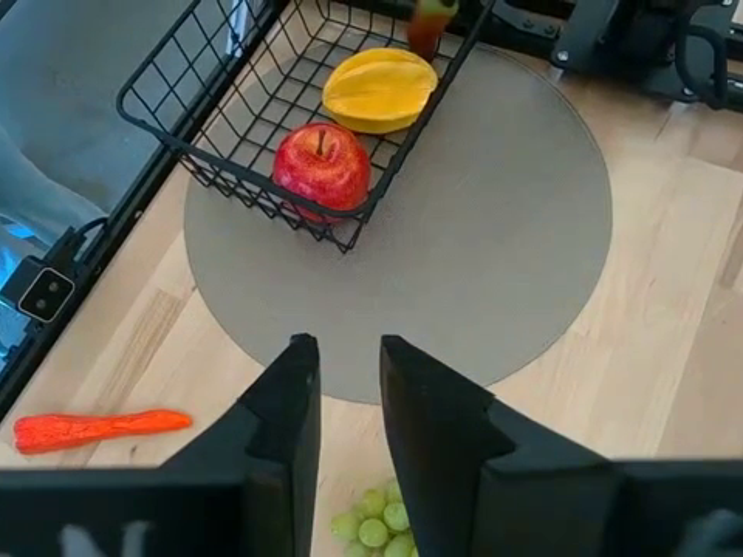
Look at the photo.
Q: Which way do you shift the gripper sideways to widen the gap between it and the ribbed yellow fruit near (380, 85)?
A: Left.
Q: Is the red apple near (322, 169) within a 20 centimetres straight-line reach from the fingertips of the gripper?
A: No.
